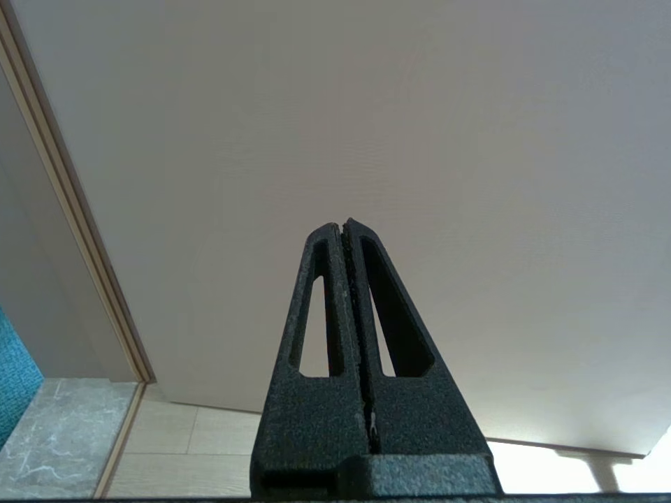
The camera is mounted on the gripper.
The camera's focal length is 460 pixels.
Depth estimate for the beige door at pixel (383, 160), please. Roughly is fine.
58 cm

What's the distance between the beige door at pixel (383, 160) and the surface at (544, 276)? Roughly is fine.
29 cm

From where this photo was taken, how far away is the surface at (544, 276)? Roughly is fine.
66 cm

Is the distance from the camera to the surface at (68, 189) greater than the distance to the surface at (38, 385)?
No

between the surface at (550, 409) and the surface at (103, 126) which is further from camera
The surface at (550, 409)

distance camera the surface at (432, 139)
Roughly is fine.
56 cm

How far is the surface at (520, 214) from me, looking through this camera? Roughly is fine.
61 cm

